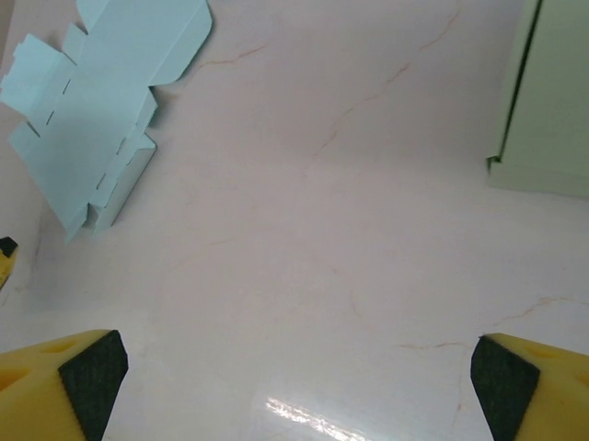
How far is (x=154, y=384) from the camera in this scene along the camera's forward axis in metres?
0.31

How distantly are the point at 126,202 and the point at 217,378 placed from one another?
194 mm

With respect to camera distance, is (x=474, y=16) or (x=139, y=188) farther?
(x=139, y=188)

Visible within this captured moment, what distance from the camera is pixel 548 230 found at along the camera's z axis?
0.20 metres

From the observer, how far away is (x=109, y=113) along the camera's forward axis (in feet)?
1.28

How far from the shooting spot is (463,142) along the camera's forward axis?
0.723 feet

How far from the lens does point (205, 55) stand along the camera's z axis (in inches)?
13.06

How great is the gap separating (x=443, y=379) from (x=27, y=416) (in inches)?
8.17

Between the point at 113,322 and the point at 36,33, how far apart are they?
1.374ft

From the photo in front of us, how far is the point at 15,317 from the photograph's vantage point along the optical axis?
0.43 m

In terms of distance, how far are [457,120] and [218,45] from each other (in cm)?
22.1

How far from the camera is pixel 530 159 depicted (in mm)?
167

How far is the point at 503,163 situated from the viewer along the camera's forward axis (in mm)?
173

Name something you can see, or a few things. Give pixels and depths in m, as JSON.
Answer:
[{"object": "box", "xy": [102, 110], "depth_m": 0.396}]

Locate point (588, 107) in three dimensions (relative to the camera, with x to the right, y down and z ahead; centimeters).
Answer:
(13.1, -5.0, 15.9)

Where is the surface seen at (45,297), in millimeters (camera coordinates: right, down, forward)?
(-280, 87, 405)

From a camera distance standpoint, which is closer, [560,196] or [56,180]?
[560,196]

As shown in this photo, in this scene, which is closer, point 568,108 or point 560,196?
point 568,108
